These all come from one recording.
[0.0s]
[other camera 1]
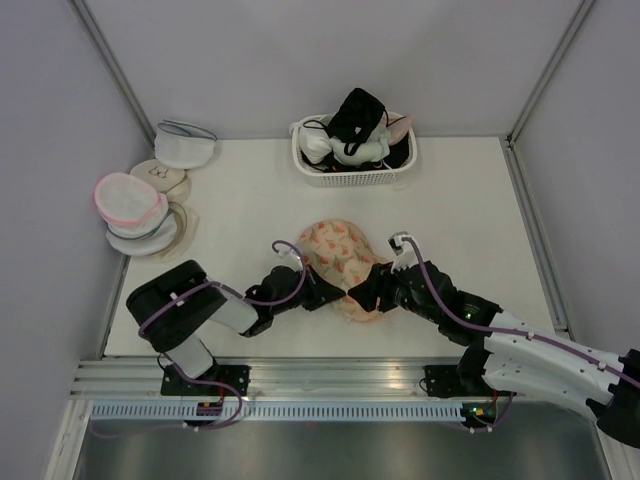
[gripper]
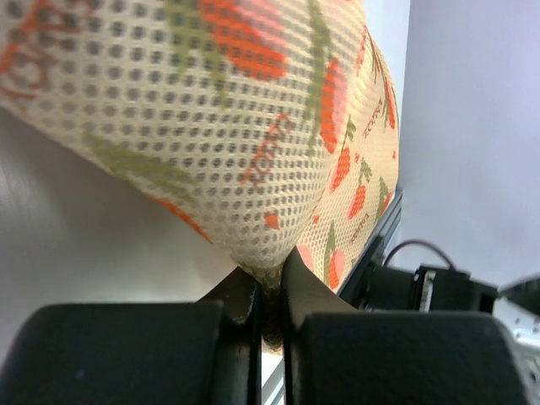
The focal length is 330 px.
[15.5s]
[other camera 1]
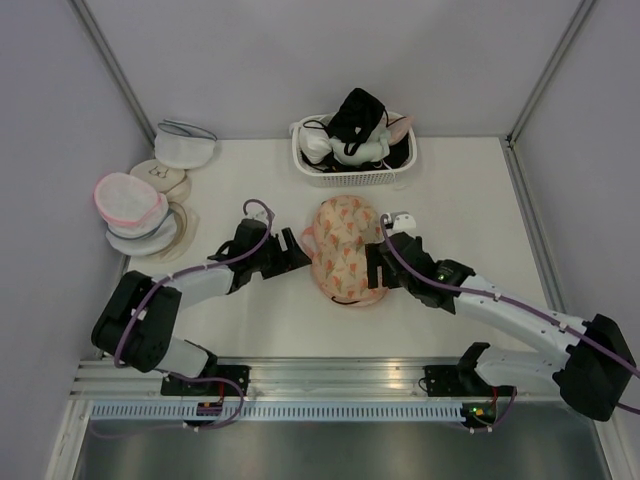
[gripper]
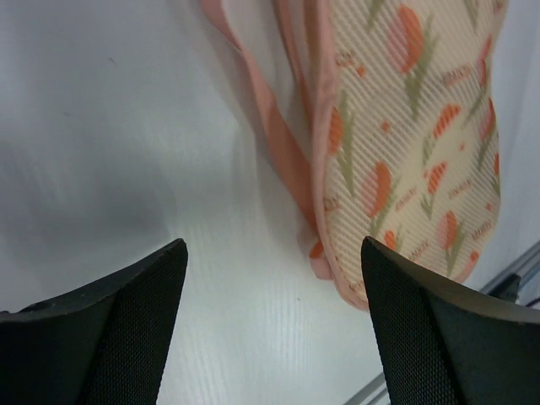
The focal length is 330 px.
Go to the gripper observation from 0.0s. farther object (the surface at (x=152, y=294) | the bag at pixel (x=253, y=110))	The surface at (x=152, y=294)
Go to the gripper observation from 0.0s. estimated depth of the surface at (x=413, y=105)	0.615m
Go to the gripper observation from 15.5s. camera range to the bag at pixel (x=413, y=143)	0.193m
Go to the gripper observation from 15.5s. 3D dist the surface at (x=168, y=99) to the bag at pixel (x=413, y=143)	0.138m
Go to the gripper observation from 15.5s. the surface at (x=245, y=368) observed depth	0.214m
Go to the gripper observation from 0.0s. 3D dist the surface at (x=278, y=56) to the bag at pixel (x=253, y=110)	0.014m
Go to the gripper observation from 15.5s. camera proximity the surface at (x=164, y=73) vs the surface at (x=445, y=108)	The surface at (x=164, y=73)
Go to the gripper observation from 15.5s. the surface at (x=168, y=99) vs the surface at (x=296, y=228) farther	The surface at (x=296, y=228)
